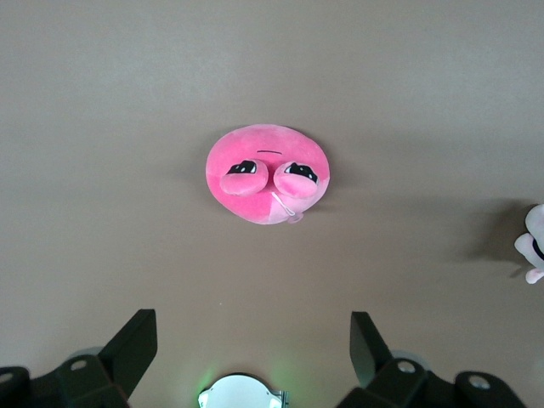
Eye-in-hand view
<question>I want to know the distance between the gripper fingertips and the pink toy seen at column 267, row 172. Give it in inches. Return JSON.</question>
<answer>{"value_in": 10.8}</answer>
